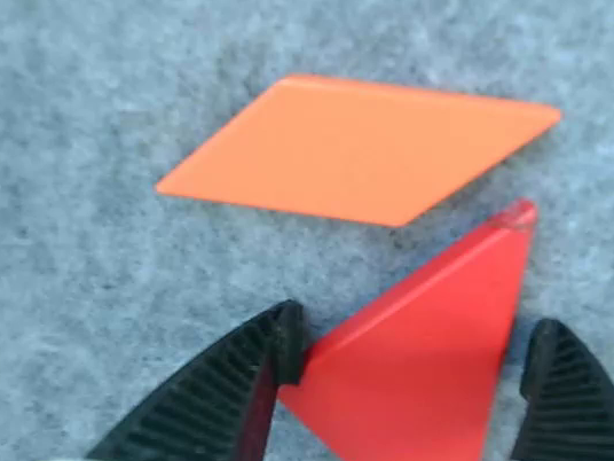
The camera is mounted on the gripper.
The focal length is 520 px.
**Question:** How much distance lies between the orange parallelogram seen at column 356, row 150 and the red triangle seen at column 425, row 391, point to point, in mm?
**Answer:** 54 mm

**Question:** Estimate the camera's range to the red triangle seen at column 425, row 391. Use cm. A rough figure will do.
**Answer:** 11 cm

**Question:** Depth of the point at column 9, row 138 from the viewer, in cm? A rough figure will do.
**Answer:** 11 cm

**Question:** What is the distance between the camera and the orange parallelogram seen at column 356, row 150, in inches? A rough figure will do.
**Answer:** 4 in

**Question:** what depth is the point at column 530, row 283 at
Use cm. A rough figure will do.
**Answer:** 11 cm

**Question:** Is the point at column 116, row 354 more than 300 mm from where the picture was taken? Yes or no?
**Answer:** No

